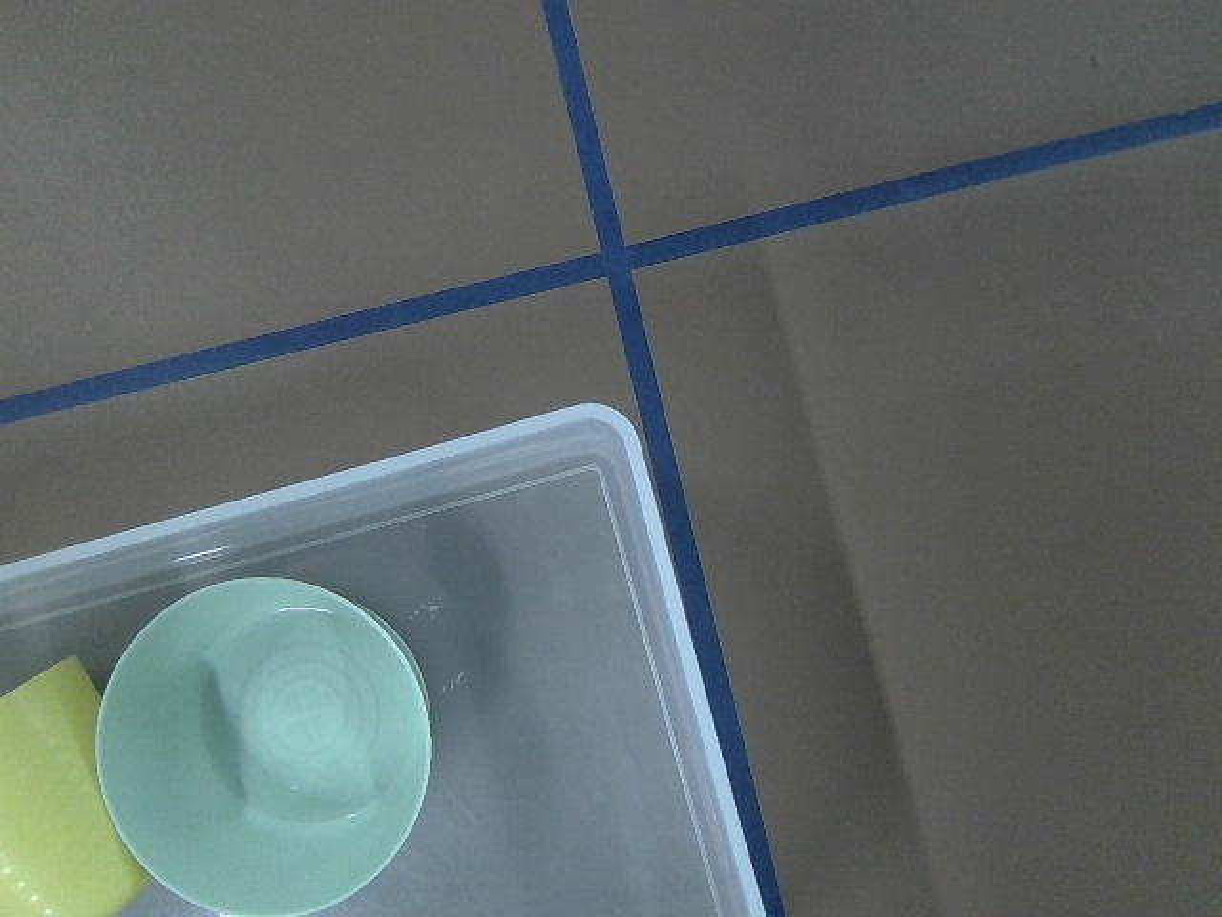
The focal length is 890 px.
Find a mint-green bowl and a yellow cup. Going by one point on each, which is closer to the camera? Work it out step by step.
Mint-green bowl: pixel (264, 746), depth ≈ 34.3 cm
Yellow cup: pixel (65, 864), depth ≈ 30.8 cm
Comparison: 30.8 < 34.3
Answer: yellow cup
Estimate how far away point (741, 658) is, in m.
0.36
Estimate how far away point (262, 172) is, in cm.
36.1
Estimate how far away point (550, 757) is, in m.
0.35
